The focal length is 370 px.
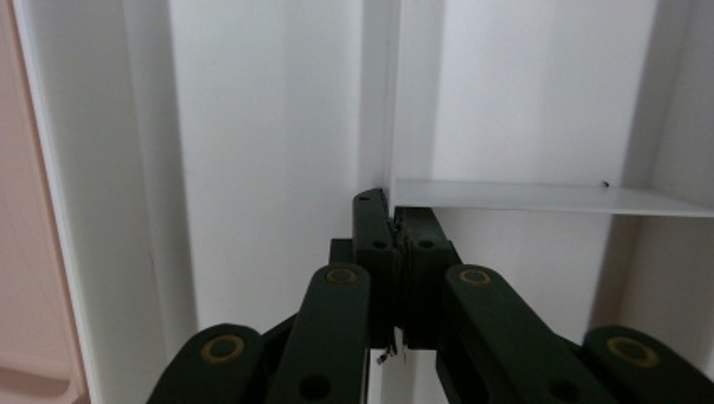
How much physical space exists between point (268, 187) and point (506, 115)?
0.106 m

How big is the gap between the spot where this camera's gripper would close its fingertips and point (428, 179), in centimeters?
5.2

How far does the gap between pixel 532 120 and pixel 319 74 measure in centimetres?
8.9

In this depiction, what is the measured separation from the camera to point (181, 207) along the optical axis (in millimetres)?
171

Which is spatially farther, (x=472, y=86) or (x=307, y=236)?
(x=307, y=236)

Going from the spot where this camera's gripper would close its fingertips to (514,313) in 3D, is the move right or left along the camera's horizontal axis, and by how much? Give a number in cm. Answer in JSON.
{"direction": "right", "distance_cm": 1.8}

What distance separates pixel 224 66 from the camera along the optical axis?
0.150 m

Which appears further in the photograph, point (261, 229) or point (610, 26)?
point (261, 229)

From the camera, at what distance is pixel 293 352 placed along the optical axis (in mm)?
55

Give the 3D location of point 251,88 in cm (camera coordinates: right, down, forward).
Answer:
(-4.4, -4.8, 15.3)

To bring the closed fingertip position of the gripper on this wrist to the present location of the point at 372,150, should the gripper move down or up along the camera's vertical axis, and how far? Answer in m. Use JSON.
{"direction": "up", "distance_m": 0.030}

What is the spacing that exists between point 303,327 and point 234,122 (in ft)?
0.400

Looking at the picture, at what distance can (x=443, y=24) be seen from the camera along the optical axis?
0.133 meters

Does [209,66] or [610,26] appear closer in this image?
[610,26]

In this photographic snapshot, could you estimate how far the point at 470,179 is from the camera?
6.14 inches

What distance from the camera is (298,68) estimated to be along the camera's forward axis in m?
0.148

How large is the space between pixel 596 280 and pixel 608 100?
8.1cm

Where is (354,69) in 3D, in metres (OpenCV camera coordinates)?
(-0.001, -0.053, 0.147)

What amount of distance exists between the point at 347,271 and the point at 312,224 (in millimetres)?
95

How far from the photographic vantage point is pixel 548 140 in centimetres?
15.0

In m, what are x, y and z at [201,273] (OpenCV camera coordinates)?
(-0.077, 0.035, 0.180)

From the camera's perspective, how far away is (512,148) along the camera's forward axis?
0.152 metres

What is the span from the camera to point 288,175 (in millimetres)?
164

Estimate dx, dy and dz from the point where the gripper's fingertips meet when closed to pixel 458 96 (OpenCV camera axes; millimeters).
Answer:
(31, -49, 31)

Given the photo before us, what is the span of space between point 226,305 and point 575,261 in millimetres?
169
